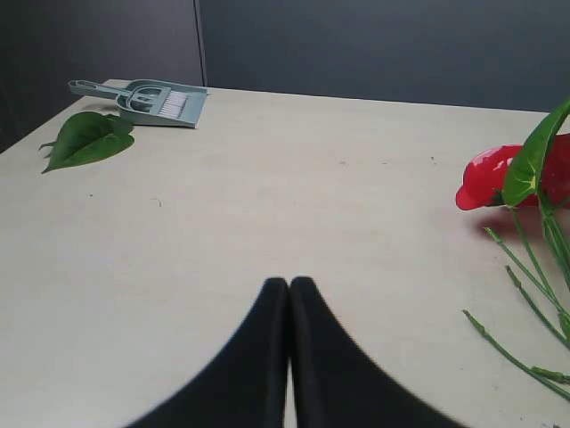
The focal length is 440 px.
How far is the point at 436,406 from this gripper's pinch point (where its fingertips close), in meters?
0.200

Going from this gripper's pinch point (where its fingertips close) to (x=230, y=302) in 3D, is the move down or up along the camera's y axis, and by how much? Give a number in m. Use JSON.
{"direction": "down", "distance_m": 0.049}

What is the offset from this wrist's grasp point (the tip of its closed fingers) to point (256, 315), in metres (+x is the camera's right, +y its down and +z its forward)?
(-0.007, -0.006, -0.026)

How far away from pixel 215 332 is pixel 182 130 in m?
0.325

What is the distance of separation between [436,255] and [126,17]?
0.857 metres

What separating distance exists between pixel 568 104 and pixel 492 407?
0.219 metres

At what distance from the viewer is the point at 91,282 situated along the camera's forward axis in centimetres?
34.4

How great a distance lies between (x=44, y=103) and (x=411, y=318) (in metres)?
1.087

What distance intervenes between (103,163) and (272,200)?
201 millimetres

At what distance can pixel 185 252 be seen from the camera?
0.374m

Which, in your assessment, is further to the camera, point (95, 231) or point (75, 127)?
point (75, 127)

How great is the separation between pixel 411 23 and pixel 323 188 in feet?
1.628

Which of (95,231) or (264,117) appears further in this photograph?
(264,117)

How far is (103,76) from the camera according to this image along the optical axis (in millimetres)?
1036

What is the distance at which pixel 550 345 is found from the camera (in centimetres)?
30.6

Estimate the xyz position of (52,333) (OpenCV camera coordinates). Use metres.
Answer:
(-0.159, 0.096, 0.304)

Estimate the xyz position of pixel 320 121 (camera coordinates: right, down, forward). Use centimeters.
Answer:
(5.0, -9.9, 59.9)

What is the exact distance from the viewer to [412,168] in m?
0.498

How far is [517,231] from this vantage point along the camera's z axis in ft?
1.336

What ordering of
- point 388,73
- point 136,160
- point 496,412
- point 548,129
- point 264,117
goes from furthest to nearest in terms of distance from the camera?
point 388,73 > point 264,117 > point 136,160 > point 548,129 > point 496,412

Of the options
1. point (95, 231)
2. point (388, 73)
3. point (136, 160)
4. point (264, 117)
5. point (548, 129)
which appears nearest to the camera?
point (548, 129)

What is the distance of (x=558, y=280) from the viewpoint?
1.169ft

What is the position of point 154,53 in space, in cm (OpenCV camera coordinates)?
(-28.8, -31.6, 98.7)

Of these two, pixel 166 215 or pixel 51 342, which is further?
pixel 166 215

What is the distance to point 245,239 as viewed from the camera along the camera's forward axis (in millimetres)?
390

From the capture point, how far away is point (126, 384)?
0.275 meters

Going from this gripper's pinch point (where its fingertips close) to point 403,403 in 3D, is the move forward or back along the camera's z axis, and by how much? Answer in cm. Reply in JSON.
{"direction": "back", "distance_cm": 5.6}
